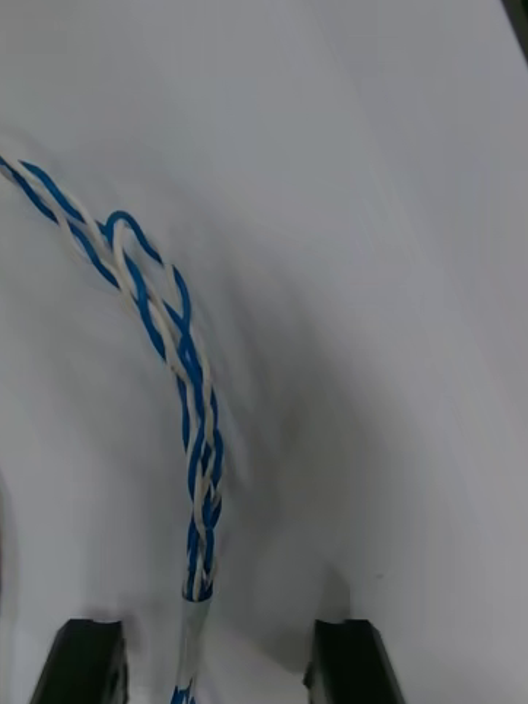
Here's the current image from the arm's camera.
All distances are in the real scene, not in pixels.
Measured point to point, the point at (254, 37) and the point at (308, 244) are 0.030 m apart.
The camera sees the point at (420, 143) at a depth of 0.084 m.
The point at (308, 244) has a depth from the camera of 0.088 m.
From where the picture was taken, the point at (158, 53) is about 0.080 m away.
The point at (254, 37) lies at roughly 0.080 m from the camera.
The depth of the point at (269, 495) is 0.098 m.
